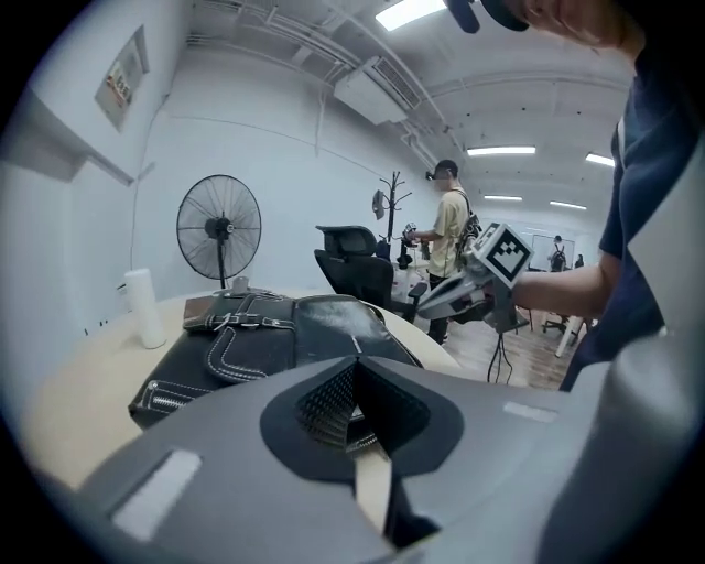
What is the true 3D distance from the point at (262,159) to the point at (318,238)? 1.05 meters
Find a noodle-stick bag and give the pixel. not in frame
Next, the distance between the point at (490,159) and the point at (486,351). 3.94 meters
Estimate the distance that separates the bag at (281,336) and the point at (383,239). 1.60 meters
